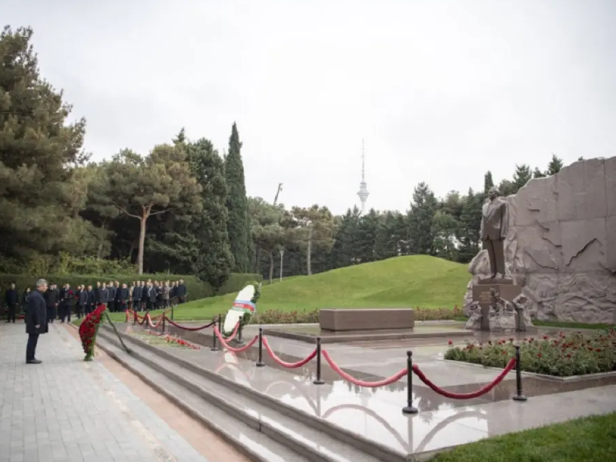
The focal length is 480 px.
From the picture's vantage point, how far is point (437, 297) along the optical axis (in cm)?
3333

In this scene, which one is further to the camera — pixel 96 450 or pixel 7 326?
pixel 7 326

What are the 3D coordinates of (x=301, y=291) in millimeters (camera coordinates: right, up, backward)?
(-513, -4696, -37077)

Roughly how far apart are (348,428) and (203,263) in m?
37.7

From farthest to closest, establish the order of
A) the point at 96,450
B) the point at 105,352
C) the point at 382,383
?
the point at 105,352
the point at 382,383
the point at 96,450

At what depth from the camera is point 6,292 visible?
895 inches

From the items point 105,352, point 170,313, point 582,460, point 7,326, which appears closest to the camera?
point 582,460

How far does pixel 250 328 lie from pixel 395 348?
7.69m

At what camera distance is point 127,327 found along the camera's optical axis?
1935cm

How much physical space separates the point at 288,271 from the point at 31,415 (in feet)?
234

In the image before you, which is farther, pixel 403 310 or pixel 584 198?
pixel 584 198

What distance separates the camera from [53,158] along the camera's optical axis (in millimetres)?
22772

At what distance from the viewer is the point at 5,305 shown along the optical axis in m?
24.3

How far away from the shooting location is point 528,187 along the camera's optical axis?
23862 mm

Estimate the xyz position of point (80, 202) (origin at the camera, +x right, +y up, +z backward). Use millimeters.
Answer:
(-13906, 1711, -28979)

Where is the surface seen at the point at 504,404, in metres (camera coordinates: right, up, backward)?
(2.70, -2.39, -6.70)

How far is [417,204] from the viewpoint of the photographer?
75.0 metres

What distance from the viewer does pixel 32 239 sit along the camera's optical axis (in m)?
22.7

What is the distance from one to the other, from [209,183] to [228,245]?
650cm

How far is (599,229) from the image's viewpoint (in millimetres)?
20629

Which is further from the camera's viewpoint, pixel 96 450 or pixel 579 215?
pixel 579 215

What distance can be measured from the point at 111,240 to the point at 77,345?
103 feet

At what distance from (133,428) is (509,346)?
847cm
